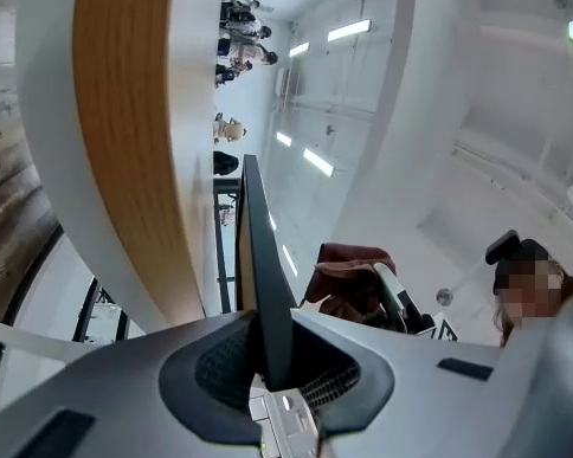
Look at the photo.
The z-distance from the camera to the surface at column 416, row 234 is 256 cm.
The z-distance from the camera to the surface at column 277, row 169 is 645 cm.
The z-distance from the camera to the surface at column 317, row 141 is 451 cm.
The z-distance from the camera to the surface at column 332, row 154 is 413 cm.
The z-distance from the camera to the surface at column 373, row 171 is 161 cm.
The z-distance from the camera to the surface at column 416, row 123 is 141 cm.
